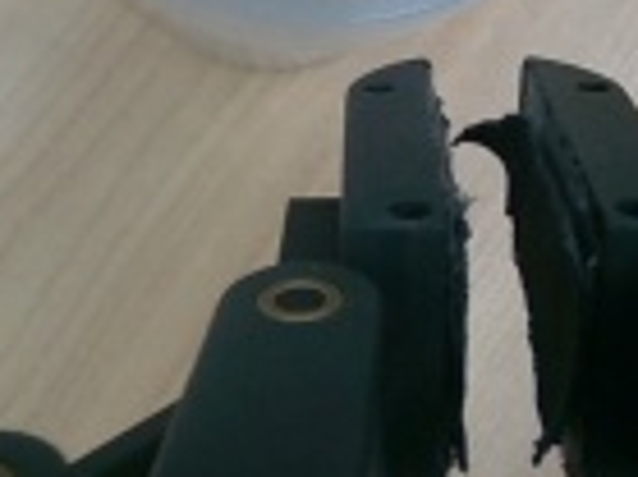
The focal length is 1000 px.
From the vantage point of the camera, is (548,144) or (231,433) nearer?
(231,433)

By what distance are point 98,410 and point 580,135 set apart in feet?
0.449

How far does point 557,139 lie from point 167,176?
0.386 feet

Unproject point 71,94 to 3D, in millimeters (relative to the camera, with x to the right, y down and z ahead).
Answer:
(-49, -29, 201)

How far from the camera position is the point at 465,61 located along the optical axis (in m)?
0.207

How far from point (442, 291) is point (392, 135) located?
0.023 meters

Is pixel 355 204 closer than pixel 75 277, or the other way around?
pixel 355 204

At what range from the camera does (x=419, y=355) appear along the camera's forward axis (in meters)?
0.088

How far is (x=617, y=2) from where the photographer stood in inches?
8.22

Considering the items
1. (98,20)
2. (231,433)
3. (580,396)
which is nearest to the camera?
(231,433)

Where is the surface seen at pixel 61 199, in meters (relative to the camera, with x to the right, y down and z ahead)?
(-0.050, -0.008, 0.203)

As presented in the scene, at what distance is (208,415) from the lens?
67 mm

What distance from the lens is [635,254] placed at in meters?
0.081

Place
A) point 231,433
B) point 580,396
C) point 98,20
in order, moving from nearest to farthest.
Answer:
point 231,433, point 580,396, point 98,20

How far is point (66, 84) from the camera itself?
20.1cm

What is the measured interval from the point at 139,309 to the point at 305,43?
6.3cm

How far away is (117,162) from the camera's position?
203mm

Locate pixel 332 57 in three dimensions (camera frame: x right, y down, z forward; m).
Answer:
(0.003, -0.038, 0.204)

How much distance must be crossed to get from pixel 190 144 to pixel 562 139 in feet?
0.385

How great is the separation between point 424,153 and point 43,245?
123 mm

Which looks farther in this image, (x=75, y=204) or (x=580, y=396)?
(x=75, y=204)

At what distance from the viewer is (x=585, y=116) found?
10.0 cm

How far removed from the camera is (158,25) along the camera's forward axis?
201 mm
